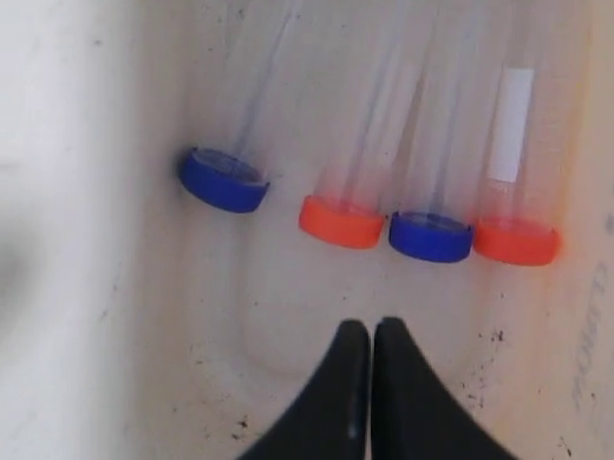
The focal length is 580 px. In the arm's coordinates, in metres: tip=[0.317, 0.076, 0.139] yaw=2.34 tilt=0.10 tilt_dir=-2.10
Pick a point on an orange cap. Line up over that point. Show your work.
Orange cap: at (350, 227)
Spot straight below the gripper: (379, 208)
Error right in the image ≈ -0.011 m
Error up in the image ≈ -0.004 m
Image right, in the arm's axes = (cos(yaw), sin(yaw)) = (cos(2.34), sin(2.34)) = (-0.696, 0.718)
Image up, in the arm's axes = (-sin(yaw), cos(yaw)) = (-0.718, -0.696)
Move = error right * image right + error up * image up = -0.011 * (-0.696, 0.718) + (-0.004) * (-0.718, -0.696) = (0.011, -0.005) m
New position = tip + move = (0.317, 0.076) + (0.011, -0.005) = (0.328, 0.071) m
Length of the move = sqrt(0.011^2 + (-0.005)^2) = 0.012 m
Lined up before the move (within 0.02 m)? 0.012 < 0.02, so yes
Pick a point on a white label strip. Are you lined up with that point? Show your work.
White label strip: at (510, 125)
Spot straight below the gripper: (379, 208)
Error right in the image ≈ 0.055 m
Error up in the image ≈ 0.033 m
Image right, in the arm's axes = (cos(yaw), sin(yaw)) = (cos(2.34), sin(2.34)) = (-0.696, 0.718)
Image up, in the arm's axes = (-sin(yaw), cos(yaw)) = (-0.718, -0.696)
Move = error right * image right + error up * image up = 0.055 * (-0.696, 0.718) + 0.033 * (-0.718, -0.696) = (-0.062, 0.017) m
New position = tip + move = (0.317, 0.076) + (-0.062, 0.017) = (0.255, 0.093) m
Length of the move = sqrt((-0.062)^2 + 0.017^2) = 0.064 m
Lined up (within 0.02 m)? 0.064 >= 0.02, so no
